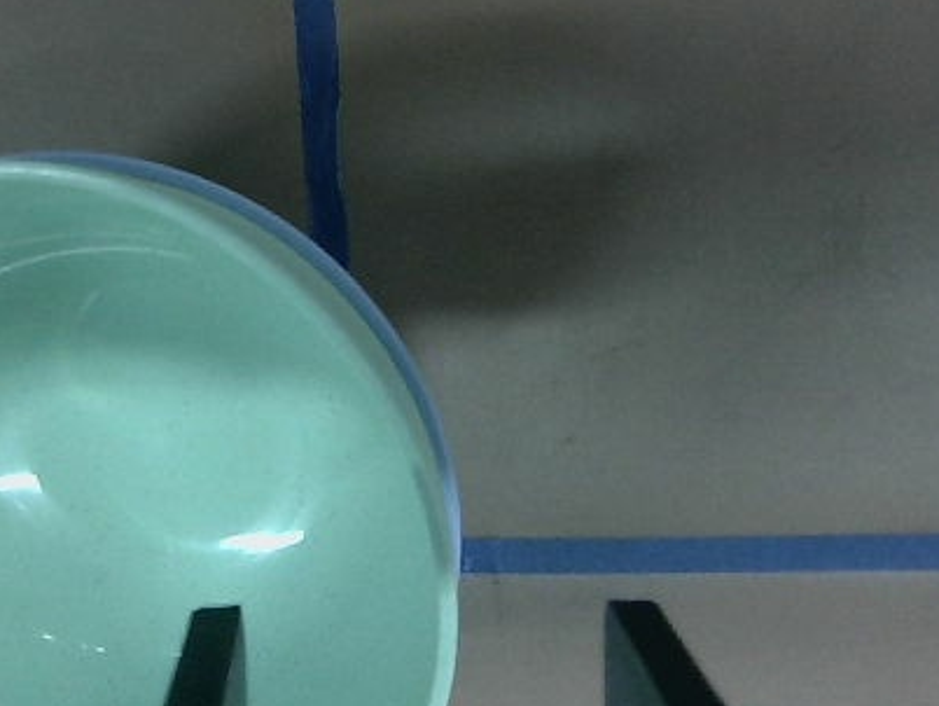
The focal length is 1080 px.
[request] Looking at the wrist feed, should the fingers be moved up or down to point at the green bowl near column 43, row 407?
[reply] Up.
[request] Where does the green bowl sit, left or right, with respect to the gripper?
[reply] Left.
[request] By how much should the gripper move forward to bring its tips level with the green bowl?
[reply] 116mm.
